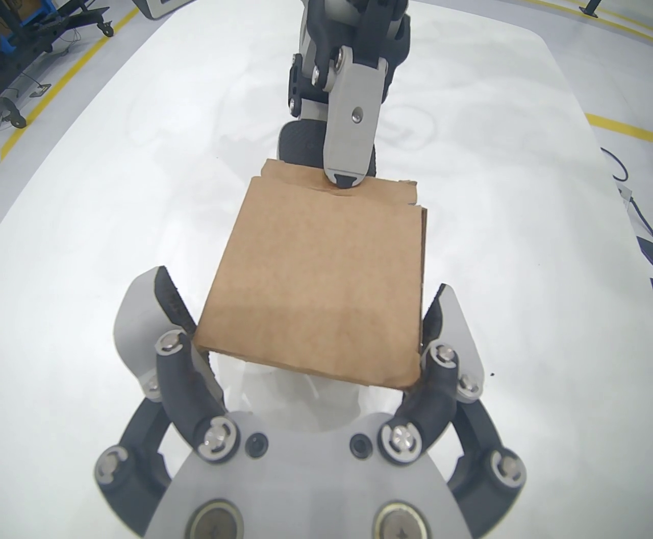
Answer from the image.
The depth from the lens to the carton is 9.8 cm.
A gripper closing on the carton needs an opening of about 8.5 cm.
